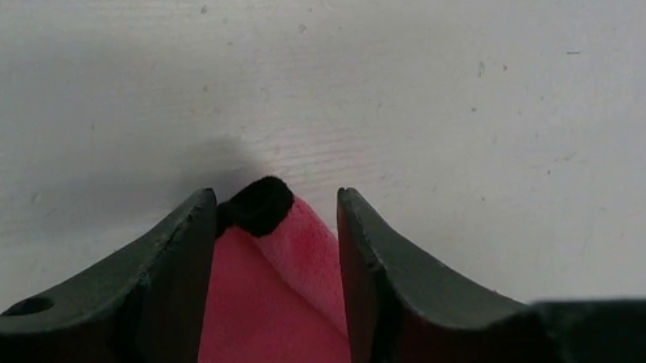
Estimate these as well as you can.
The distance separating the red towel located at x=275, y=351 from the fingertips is 10.8 cm.
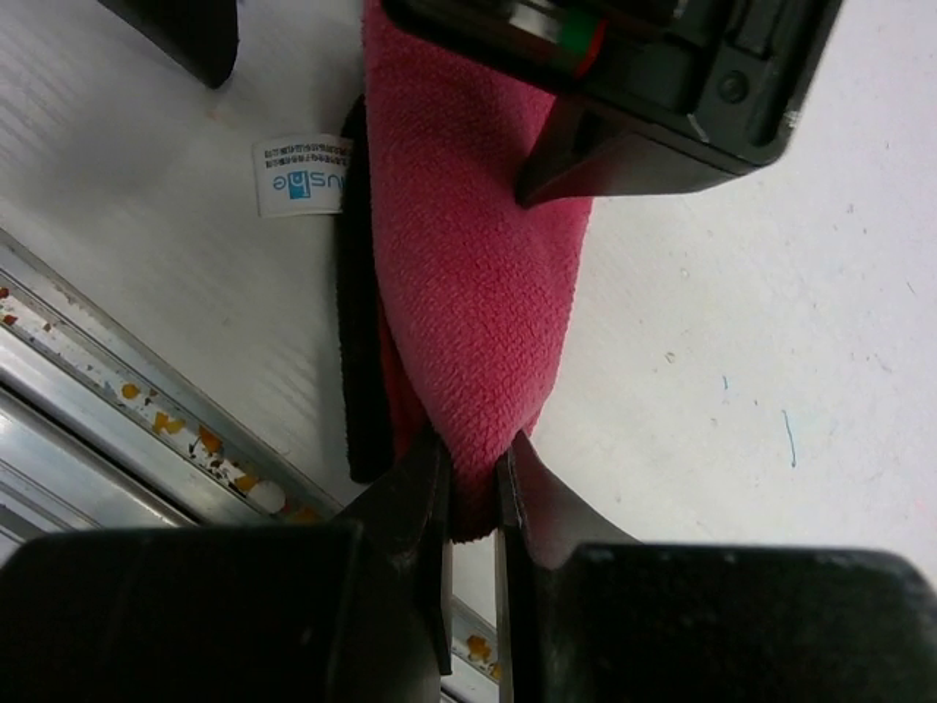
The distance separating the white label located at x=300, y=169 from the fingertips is 8.4 cm.
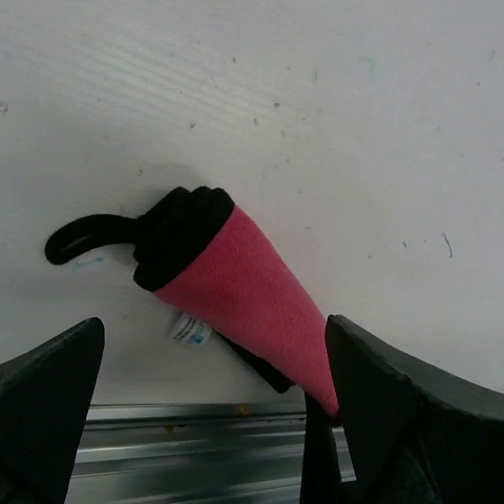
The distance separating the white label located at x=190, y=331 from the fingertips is 9.4 cm.
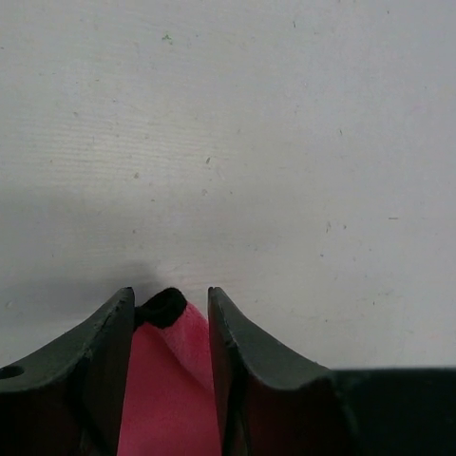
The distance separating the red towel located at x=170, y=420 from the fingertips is 11.1 cm.
